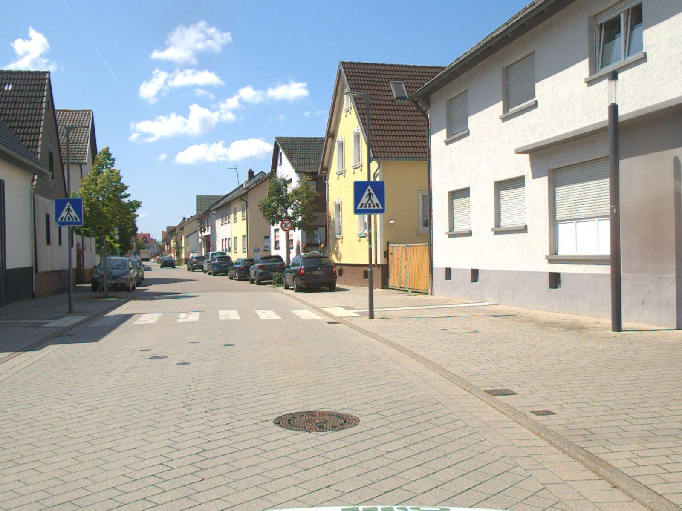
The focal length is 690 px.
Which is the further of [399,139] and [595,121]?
[399,139]

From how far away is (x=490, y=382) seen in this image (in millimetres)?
7968

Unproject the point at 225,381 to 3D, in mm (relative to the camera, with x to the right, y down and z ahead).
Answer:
(-1373, 1425, 8224)

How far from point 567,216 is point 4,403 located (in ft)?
40.7

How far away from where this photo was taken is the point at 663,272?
12410mm

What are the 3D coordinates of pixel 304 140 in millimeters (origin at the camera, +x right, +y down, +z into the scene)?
(-2454, -7465, 46810)

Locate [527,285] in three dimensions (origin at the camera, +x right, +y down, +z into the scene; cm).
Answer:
(473, 74, 1732)

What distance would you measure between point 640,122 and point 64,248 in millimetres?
27957

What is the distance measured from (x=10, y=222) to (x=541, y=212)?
17.7 metres

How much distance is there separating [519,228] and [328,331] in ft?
21.3

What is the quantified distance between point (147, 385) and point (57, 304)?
57.8ft

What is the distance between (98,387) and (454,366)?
443cm

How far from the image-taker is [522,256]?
57.8 ft

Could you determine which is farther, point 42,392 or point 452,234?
point 452,234

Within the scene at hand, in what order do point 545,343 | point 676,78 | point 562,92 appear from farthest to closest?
1. point 562,92
2. point 676,78
3. point 545,343

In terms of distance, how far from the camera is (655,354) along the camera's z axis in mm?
9480

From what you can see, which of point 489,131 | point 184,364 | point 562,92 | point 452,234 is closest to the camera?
point 184,364

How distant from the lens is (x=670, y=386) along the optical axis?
7.45 m

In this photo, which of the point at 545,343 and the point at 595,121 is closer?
the point at 545,343

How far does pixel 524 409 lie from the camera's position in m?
6.70

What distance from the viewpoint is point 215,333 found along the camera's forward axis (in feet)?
44.5

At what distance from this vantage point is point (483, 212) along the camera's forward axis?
1991 centimetres

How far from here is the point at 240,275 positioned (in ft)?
148
